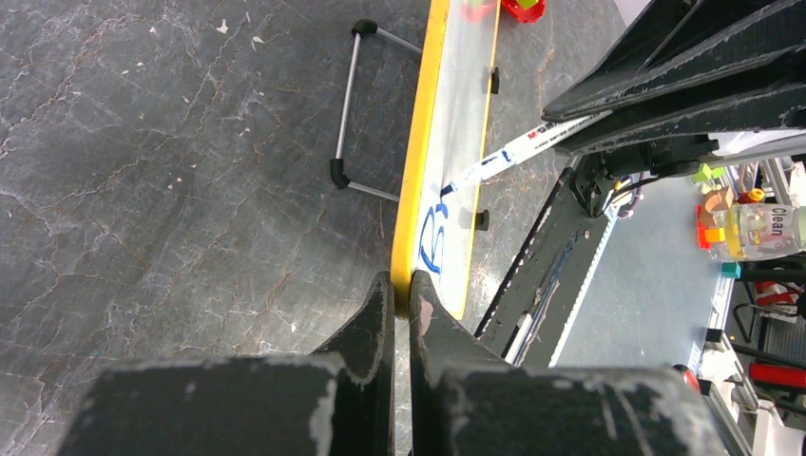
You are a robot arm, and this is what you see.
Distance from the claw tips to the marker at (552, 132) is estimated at eighty-nine millimetres.
